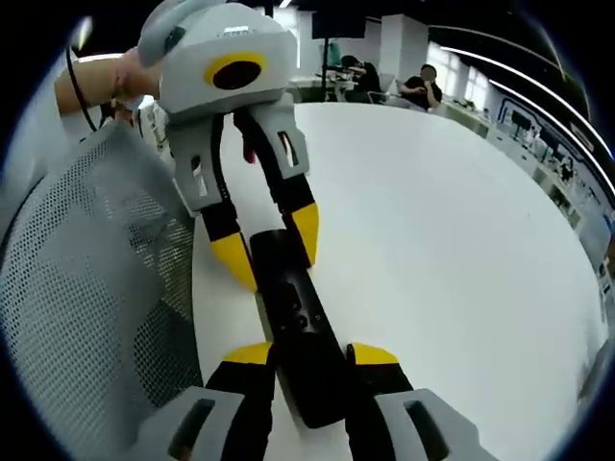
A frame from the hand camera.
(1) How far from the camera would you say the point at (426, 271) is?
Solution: 16.5 cm
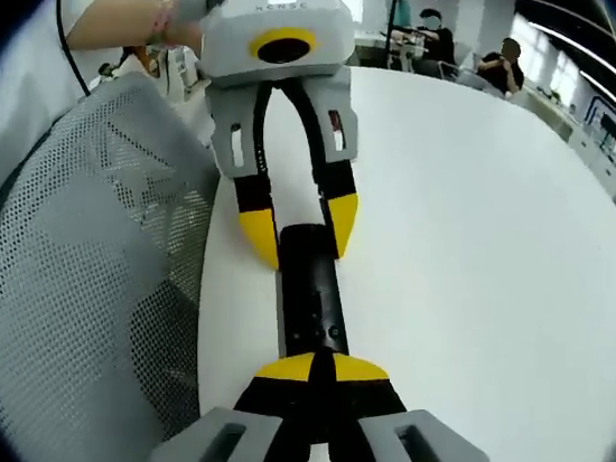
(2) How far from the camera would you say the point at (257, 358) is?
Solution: 13.5 cm
